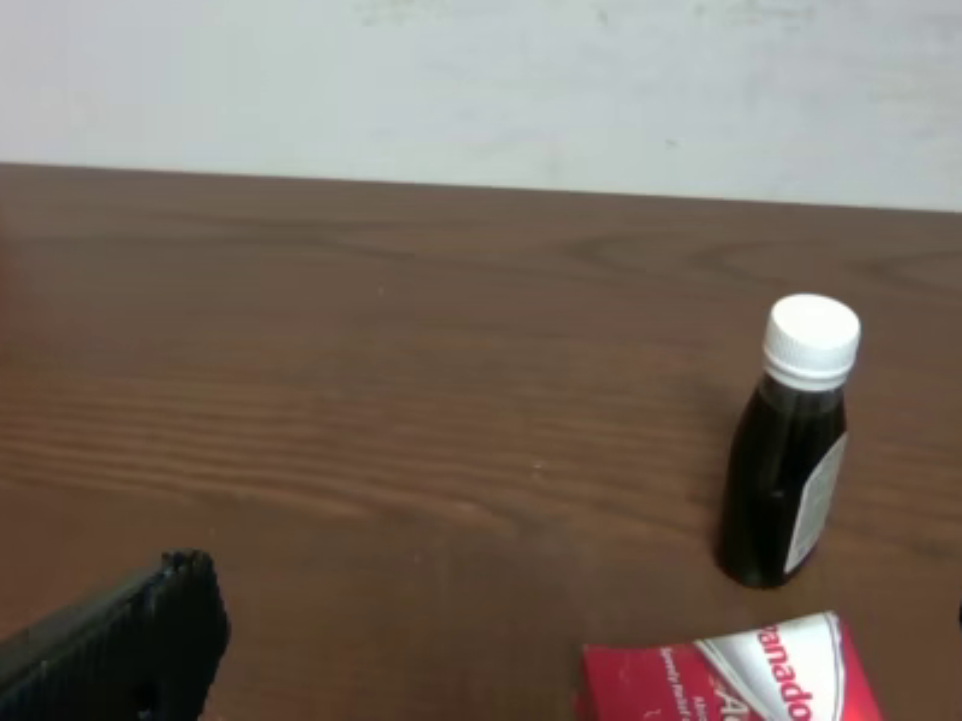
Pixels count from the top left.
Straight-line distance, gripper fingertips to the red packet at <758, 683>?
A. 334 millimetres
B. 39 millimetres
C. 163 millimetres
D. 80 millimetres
C. 163 millimetres
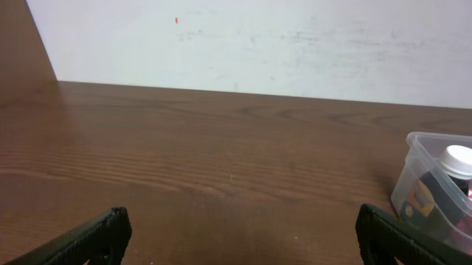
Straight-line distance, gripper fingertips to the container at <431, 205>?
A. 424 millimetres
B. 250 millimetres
B. 250 millimetres
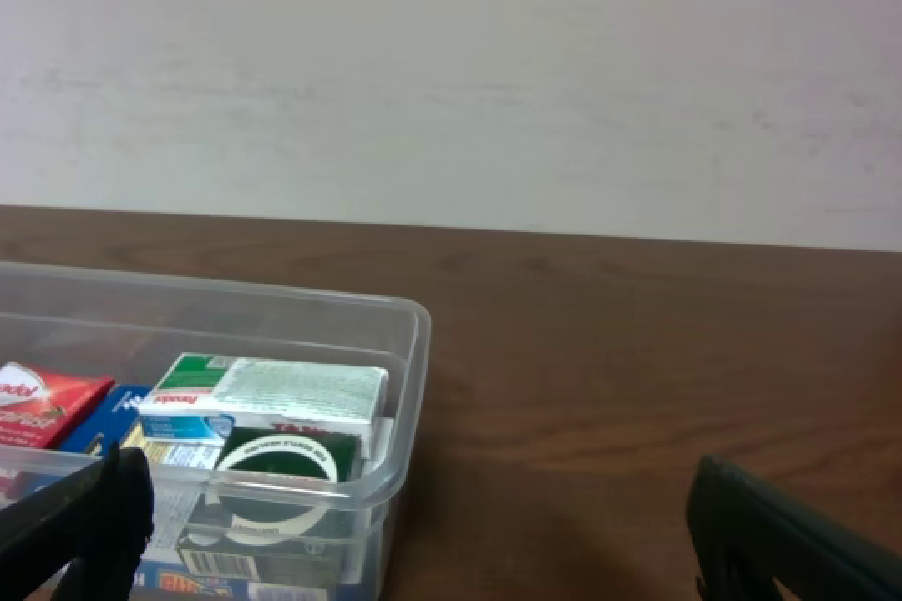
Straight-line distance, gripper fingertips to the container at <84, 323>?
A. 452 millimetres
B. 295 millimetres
B. 295 millimetres
